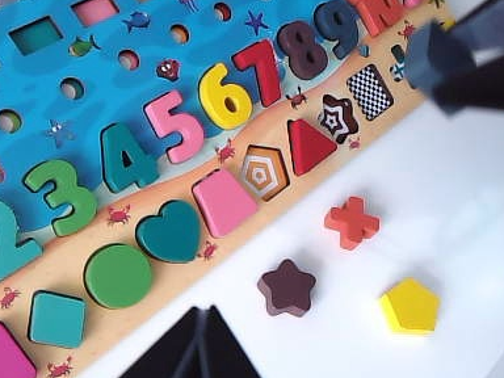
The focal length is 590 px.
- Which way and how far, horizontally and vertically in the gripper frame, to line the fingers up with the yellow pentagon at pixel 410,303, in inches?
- The gripper should go 4.2 inches right and 5.1 inches down.
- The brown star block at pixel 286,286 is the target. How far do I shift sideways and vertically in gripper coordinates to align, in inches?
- Shift 1.1 inches right and 4.3 inches down.
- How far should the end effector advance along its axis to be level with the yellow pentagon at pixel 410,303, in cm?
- The yellow pentagon at pixel 410,303: 19.9 centimeters.
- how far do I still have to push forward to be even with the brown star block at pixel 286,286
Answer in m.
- 0.183 meters from the fingertips.
